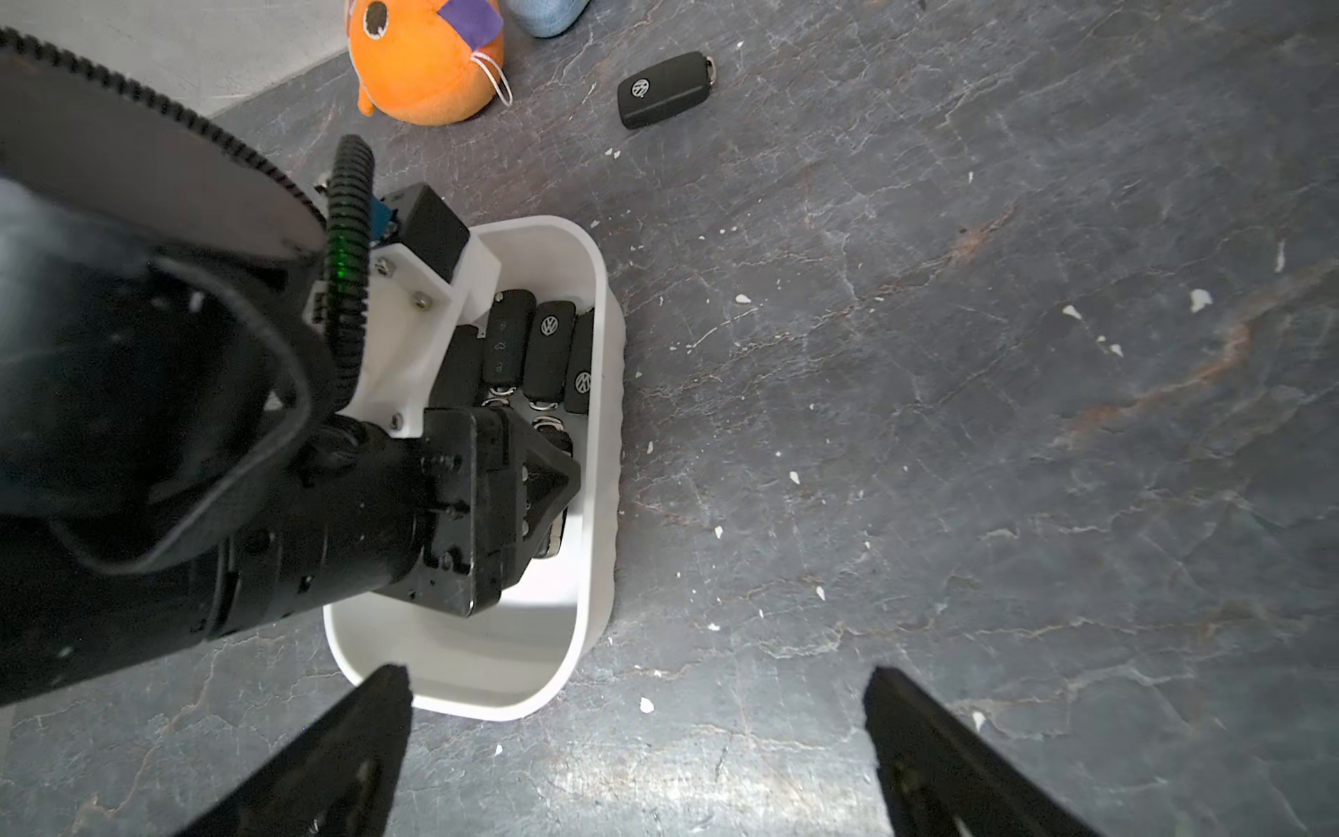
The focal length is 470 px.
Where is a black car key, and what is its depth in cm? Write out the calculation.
Pixel: (671, 85)
Opposite edges: (618, 110), (714, 69)
Size in the image = sqrt((714 - 618)^2 + (110 - 69)^2) = 104 px
Real size ≈ 6.8 cm
Distance = focal length * real size / size in the image = 470 * 6.8 / 104 = 30.7 cm
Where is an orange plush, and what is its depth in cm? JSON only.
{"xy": [425, 79], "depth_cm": 33.2}
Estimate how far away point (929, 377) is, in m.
0.25
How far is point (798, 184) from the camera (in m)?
0.29
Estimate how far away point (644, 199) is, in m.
0.33
